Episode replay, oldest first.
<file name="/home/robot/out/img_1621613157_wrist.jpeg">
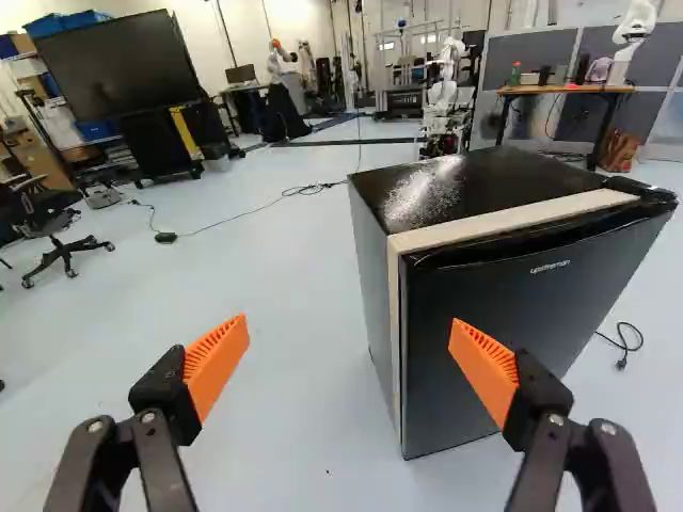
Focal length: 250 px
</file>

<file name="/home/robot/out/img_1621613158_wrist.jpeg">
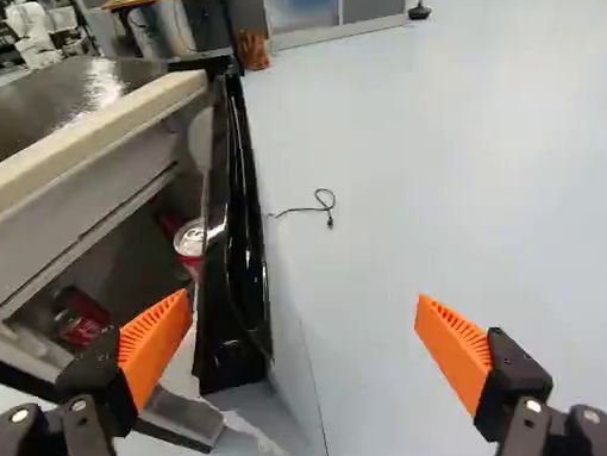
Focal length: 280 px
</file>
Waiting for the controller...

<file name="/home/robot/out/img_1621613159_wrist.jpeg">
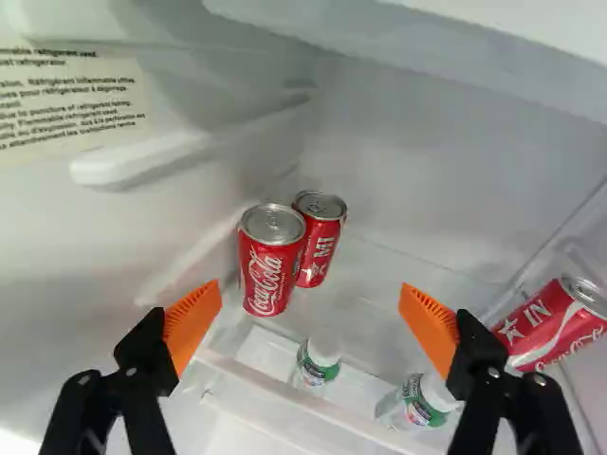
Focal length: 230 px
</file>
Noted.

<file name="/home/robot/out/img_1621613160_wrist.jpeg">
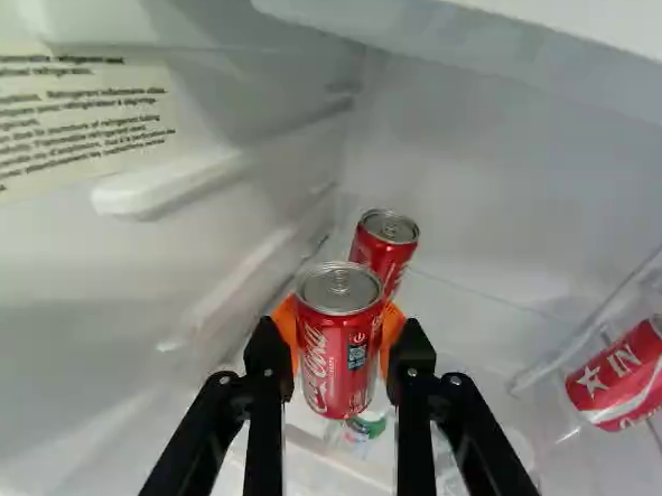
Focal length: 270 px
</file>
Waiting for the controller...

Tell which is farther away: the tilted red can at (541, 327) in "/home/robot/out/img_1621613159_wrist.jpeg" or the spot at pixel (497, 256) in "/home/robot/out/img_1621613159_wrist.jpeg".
The spot at pixel (497, 256) in "/home/robot/out/img_1621613159_wrist.jpeg"
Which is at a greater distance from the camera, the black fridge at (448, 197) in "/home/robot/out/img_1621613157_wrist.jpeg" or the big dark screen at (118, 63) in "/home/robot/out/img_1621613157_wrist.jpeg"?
The big dark screen
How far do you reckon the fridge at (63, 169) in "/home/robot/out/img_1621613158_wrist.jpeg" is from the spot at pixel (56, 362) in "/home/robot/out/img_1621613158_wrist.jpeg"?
0.8 ft
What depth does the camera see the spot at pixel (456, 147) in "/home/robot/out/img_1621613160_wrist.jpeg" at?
1.0 ft
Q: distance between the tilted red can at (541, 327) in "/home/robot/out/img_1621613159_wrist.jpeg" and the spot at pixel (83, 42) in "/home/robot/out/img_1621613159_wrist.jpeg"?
1.2 ft
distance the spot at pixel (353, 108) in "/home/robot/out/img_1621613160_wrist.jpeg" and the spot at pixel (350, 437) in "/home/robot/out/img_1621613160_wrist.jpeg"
1.1 ft
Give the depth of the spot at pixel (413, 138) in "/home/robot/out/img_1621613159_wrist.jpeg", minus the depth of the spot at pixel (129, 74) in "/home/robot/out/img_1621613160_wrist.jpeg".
0.7 ft
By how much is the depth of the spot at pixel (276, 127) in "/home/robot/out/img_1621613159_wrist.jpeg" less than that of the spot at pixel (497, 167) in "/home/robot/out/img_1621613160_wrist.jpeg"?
0.2 ft
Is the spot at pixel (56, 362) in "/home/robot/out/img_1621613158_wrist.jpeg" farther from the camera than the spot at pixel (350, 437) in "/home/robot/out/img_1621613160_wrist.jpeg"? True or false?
True
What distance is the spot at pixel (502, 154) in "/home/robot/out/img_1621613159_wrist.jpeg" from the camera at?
0.9 ft
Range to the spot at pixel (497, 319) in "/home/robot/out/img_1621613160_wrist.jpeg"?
1.2 ft
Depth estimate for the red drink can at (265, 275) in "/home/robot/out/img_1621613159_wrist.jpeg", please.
0.6 ft
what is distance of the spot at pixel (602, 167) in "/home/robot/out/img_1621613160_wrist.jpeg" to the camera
0.8 ft
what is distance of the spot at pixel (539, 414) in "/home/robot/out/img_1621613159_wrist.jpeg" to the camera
0.3 ft
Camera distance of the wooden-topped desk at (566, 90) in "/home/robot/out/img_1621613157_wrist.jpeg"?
7.2 ft
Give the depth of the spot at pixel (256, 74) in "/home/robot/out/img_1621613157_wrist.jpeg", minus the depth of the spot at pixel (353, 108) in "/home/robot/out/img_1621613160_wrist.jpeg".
16.9 ft
